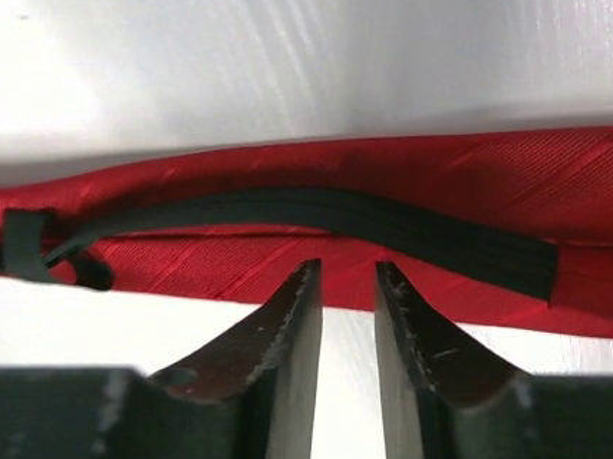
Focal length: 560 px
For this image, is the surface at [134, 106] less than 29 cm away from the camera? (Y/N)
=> Y
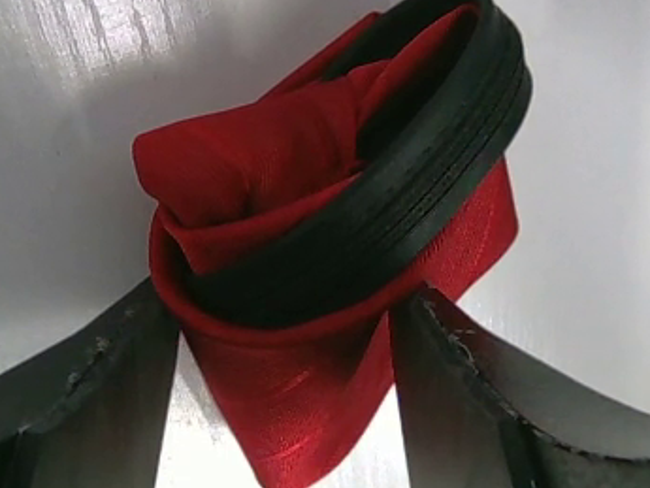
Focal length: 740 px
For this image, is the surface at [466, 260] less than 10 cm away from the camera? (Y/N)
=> N
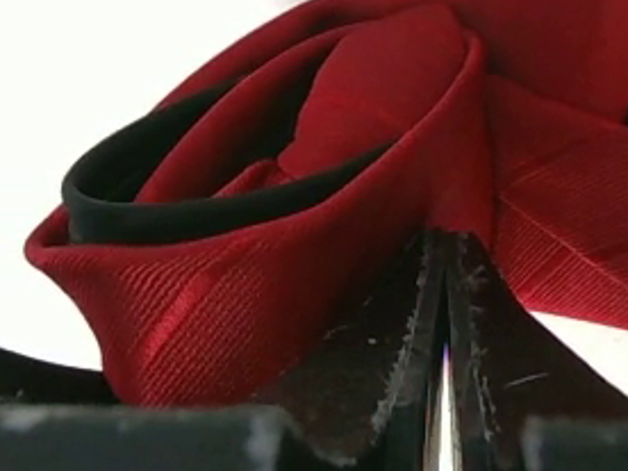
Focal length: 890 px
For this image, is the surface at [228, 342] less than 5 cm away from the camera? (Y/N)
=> N
